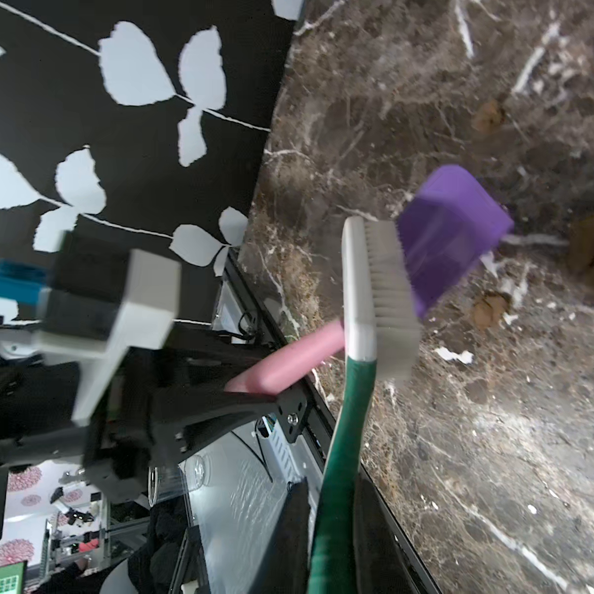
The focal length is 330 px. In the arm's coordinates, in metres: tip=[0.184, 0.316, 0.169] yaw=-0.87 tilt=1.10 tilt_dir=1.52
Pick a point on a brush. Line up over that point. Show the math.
Brush: at (348, 405)
Going straight down, the gripper lands at: (562, 439)
Error right in the image ≈ -0.003 m
Error up in the image ≈ 0.022 m
Image right, in the arm's axes = (cos(yaw), sin(yaw)) = (cos(-0.87), sin(-0.87)) = (0.645, -0.764)
Image up, in the arm's axes = (-sin(yaw), cos(yaw)) = (0.764, 0.645)
Move = error right · image right + error up · image up = -0.003 · (0.645, -0.764) + 0.022 · (0.764, 0.645) = (0.015, 0.016) m
Target = tip + move = (0.184, 0.316) + (0.015, 0.016) = (0.199, 0.332) m
Distance to move = √(0.015² + 0.016²) = 0.022 m
Lined up already (within 0.02 m)? 0.022 ≥ 0.02, so no
